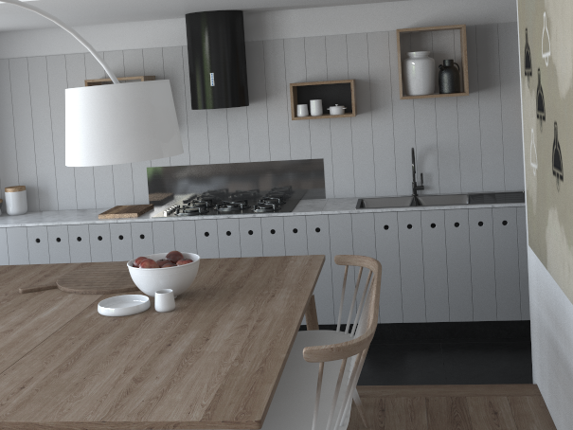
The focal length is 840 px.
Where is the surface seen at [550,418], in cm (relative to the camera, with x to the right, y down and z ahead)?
(123, 94, 403)

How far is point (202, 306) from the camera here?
3488 millimetres

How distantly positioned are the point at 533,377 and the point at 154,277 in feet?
7.27

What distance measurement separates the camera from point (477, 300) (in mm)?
5599

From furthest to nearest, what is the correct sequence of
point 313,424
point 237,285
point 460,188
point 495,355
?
point 460,188, point 495,355, point 237,285, point 313,424

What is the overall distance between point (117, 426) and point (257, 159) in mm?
3964

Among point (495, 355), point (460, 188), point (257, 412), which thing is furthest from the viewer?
point (460, 188)

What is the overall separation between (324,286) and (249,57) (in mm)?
1759

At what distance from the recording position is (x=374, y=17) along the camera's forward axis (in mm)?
5929

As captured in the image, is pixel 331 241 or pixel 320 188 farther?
pixel 320 188

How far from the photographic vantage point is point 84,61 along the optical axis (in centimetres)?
625

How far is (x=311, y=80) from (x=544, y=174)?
9.47 feet

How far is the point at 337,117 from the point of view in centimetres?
608

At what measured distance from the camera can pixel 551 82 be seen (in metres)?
3.11

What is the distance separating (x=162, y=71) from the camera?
20.3 ft

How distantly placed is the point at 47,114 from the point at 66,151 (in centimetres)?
343

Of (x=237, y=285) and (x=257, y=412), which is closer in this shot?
(x=257, y=412)

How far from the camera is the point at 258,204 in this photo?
233 inches

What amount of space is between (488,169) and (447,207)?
2.23 ft

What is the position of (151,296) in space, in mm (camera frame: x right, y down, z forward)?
(-589, 354, 3693)

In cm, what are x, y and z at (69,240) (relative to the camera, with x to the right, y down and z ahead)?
(-152, 17, 591)

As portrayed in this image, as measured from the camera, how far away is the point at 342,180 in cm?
615

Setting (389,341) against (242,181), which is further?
(242,181)
